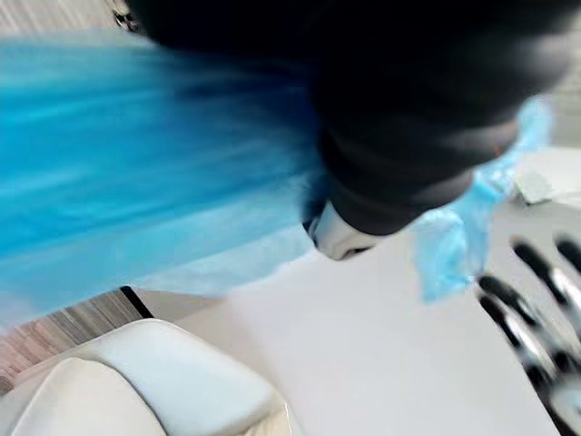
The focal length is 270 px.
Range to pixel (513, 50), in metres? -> 0.053 m.
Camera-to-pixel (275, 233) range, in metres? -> 0.113 m.
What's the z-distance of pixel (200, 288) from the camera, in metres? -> 0.191 m.
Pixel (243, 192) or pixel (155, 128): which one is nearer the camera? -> Pixel (155, 128).
